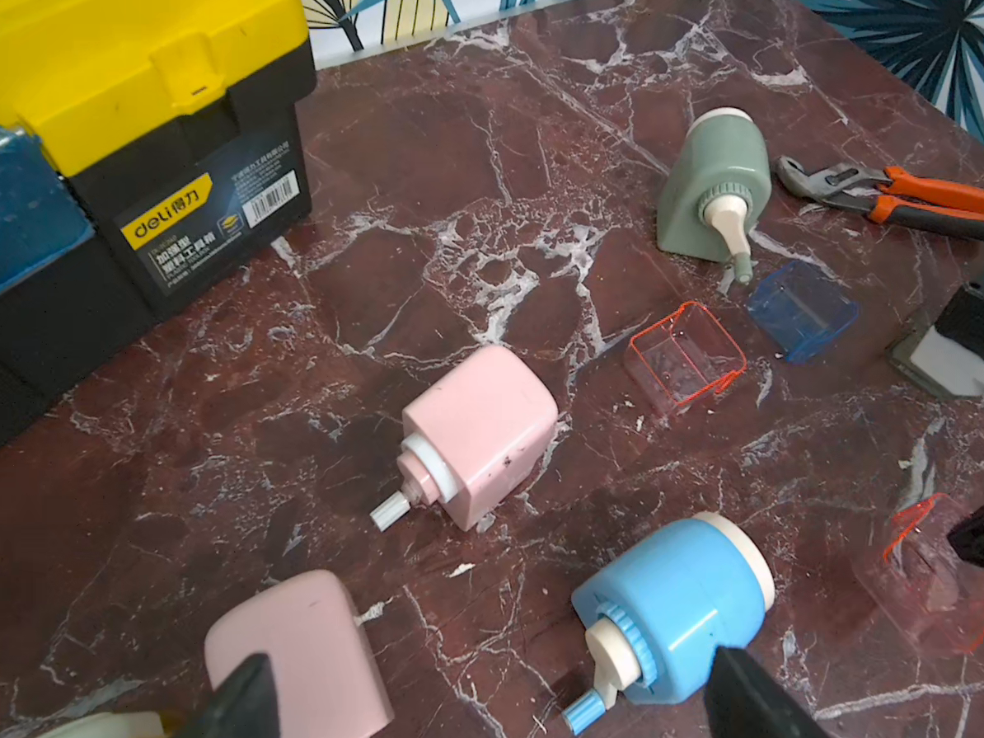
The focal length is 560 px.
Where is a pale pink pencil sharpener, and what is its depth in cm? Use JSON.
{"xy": [481, 424], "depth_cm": 26.4}
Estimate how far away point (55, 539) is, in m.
0.29
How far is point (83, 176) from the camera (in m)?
0.24
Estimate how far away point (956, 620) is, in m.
0.32
